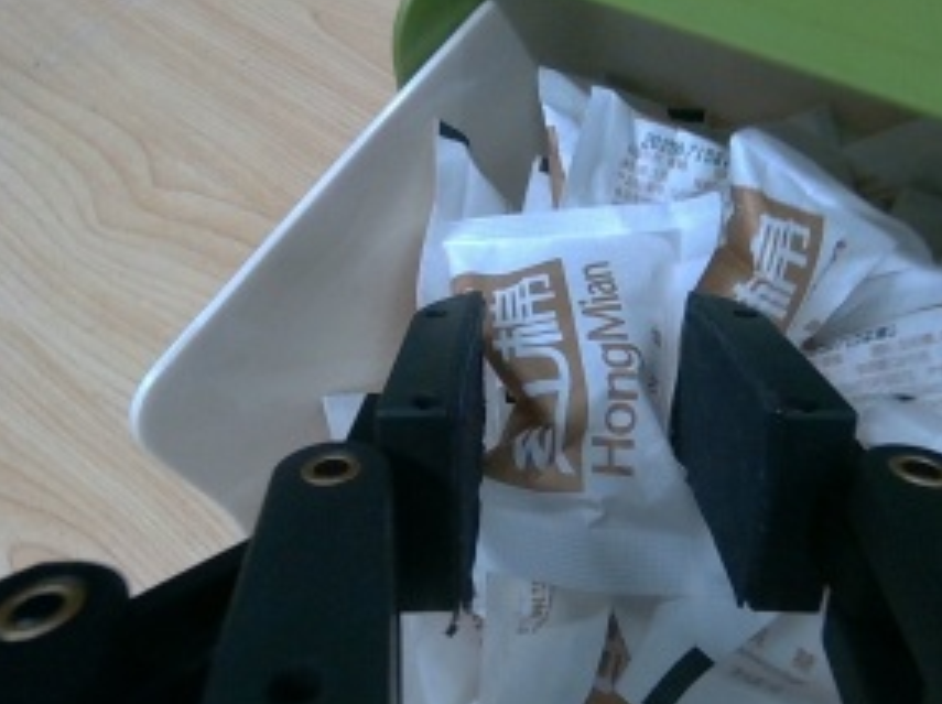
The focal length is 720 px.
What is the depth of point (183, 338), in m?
0.11
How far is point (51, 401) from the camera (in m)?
0.24
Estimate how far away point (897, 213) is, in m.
0.14
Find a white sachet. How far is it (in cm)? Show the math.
Pixel: (583, 272)
Endpoints: (582, 209), (592, 589)
Apparent size = sqrt((592 - 582)^2 + (589 - 209)^2) = 380 px
True size ≈ 6.0 cm
Distance = focal length * true size / apparent size = 720 * 6.0 / 380 = 11.4 cm
